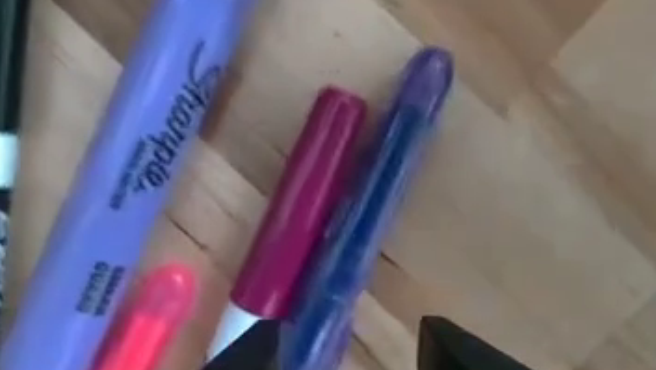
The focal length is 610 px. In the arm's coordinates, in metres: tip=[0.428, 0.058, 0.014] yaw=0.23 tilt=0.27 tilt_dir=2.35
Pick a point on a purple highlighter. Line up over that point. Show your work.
Purple highlighter: pixel (173, 69)
Where the gripper would land: (361, 318)
Offset right in the image ~ -0.034 m
Offset up in the image ~ 0.049 m
Image right, in the arm's axes = (cos(yaw), sin(yaw)) = (cos(0.23), sin(0.23)) = (0.974, 0.228)
Image up, in the arm's axes = (-sin(yaw), cos(yaw)) = (-0.228, 0.974)
Move = offset right * image right + offset up * image up = -0.034 * (0.974, 0.228) + 0.049 * (-0.228, 0.974) = (-0.044, 0.040) m
Goal = tip + move = (0.428, 0.058) + (-0.044, 0.040) = (0.384, 0.098) m
Length of the move = sqrt((-0.044)**2 + 0.040**2) = 0.059 m
Lined up to begin with (within 0.02 m)? 0.059 >= 0.02, so no
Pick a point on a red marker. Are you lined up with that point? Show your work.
Red marker: pixel (158, 311)
Where the gripper would land: (361, 318)
Offset right in the image ~ -0.042 m
Offset up in the image ~ 0.002 m
Image right, in the arm's axes = (cos(yaw), sin(yaw)) = (cos(0.23), sin(0.23)) = (0.974, 0.228)
Image up, in the arm's axes = (-sin(yaw), cos(yaw)) = (-0.228, 0.974)
Move = offset right * image right + offset up * image up = -0.042 * (0.974, 0.228) + 0.002 * (-0.228, 0.974) = (-0.041, -0.008) m
Goal = tip + move = (0.428, 0.058) + (-0.041, -0.008) = (0.387, 0.050) m
Length of the move = sqrt((-0.041)**2 + (-0.008)**2) = 0.042 m
Lined up (within 0.02 m)? 0.042 >= 0.02, so no
